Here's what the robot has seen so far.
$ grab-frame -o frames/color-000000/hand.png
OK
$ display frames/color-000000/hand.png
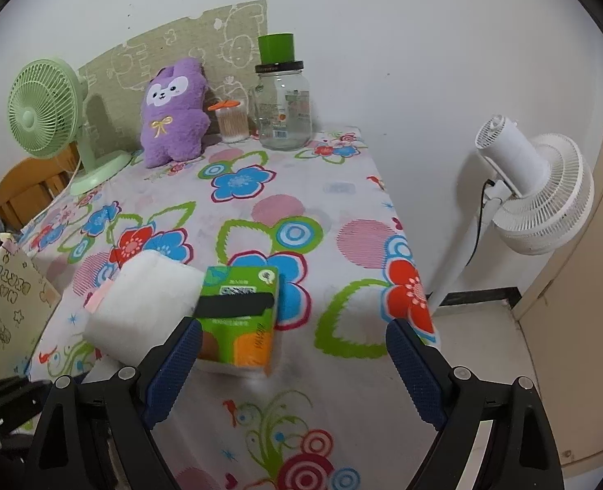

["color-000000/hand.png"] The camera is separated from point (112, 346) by one hundred nineteen millimetres.
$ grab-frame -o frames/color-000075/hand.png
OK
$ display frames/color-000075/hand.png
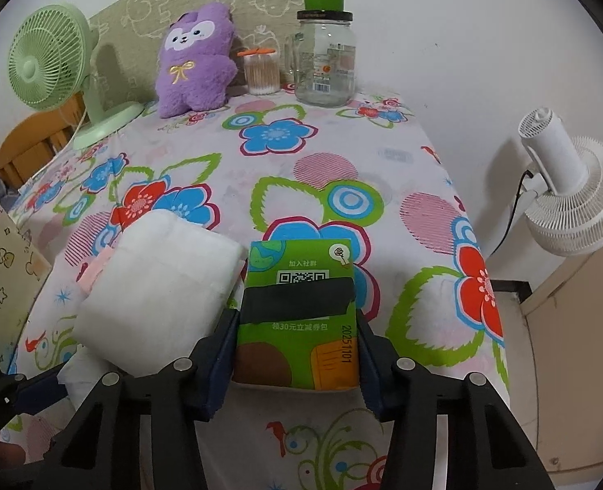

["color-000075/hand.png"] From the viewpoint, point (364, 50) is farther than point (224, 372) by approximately two hundred fifty-nine millimetres.
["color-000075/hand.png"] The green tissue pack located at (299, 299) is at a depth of one hundred six millimetres.
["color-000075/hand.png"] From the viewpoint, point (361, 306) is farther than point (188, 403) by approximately seventy-one millimetres.
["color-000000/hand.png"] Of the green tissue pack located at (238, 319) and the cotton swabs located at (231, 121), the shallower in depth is the green tissue pack.
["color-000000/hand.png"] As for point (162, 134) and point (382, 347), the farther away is point (162, 134).
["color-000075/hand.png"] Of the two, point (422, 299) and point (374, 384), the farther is point (422, 299).
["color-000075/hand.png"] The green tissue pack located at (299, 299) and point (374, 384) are forty-eight millimetres apart.
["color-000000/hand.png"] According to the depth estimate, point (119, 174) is three hundred ninety-nine millimetres from the camera.
